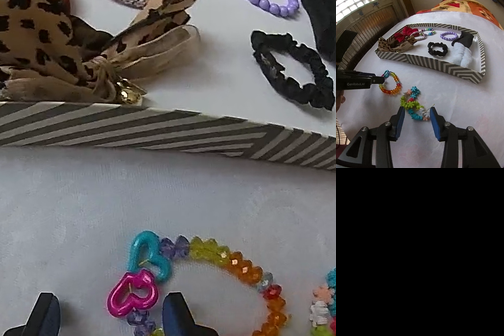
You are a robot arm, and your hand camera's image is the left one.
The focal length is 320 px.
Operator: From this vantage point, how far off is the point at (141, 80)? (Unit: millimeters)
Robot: 165 mm
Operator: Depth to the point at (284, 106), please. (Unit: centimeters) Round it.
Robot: 19 cm
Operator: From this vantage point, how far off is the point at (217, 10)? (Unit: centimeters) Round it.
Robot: 21 cm
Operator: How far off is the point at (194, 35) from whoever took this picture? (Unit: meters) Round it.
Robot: 0.16 m
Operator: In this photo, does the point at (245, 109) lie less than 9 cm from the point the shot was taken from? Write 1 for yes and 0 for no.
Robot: 0
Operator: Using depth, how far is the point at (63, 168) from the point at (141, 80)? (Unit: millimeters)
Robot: 64 mm
